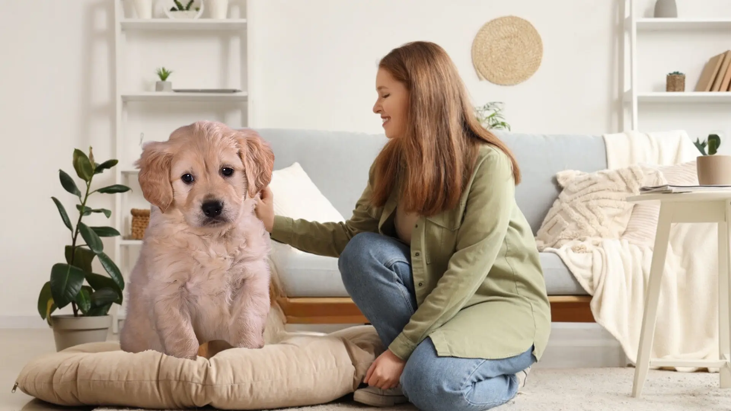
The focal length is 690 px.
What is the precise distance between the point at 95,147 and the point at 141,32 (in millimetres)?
704

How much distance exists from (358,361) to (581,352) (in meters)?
1.52

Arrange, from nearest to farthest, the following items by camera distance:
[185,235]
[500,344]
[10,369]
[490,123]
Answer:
[185,235], [500,344], [10,369], [490,123]

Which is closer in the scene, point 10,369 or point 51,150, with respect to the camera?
point 10,369

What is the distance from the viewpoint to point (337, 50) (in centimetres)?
396

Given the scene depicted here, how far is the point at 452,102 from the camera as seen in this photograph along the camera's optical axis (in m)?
1.66

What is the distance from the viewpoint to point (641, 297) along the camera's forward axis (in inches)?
92.2

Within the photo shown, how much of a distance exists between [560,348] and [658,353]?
73 centimetres

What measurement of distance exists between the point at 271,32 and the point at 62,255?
1.71 metres

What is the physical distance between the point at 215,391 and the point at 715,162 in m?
1.42

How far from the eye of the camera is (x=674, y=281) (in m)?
2.40

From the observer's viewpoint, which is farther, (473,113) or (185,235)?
(473,113)

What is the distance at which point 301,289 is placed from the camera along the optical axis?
2.24m

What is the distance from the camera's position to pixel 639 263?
238 cm

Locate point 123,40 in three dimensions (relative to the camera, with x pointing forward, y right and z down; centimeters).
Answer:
(388, -135, -92)

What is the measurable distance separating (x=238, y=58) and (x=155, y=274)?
2.78 m

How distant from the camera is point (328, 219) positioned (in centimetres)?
253

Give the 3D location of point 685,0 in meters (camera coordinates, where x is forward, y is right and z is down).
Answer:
(3.96, 1.82, -1.17)

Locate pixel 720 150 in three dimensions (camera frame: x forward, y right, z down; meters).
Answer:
(3.91, 2.00, -0.31)

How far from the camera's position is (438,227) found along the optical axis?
167 cm

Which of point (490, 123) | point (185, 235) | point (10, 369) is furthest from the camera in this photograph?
point (490, 123)

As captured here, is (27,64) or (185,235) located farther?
(27,64)

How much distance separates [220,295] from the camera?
1387 millimetres
